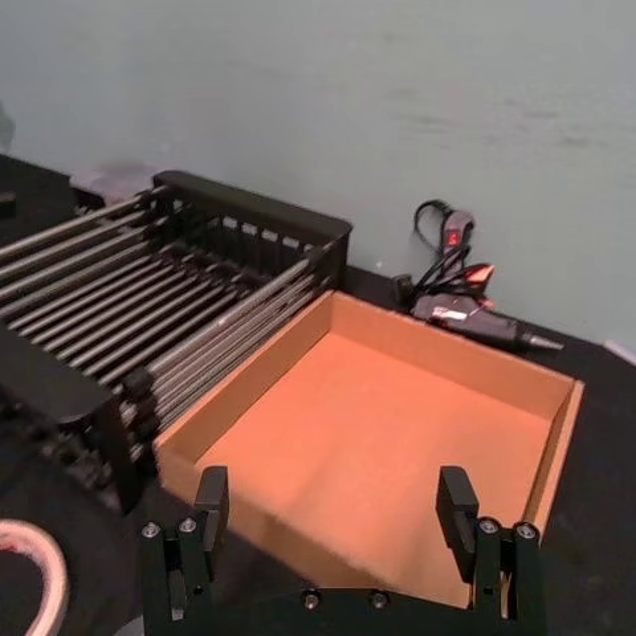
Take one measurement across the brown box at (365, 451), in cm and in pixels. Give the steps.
Actual size: about 20.2 cm
Edges: (208, 393), (546, 518)
Apparent size = sqrt((546 - 208)^2 + (518 - 393)^2) = 360 px
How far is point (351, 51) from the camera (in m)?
0.446
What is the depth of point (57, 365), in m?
0.268
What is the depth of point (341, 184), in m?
0.517
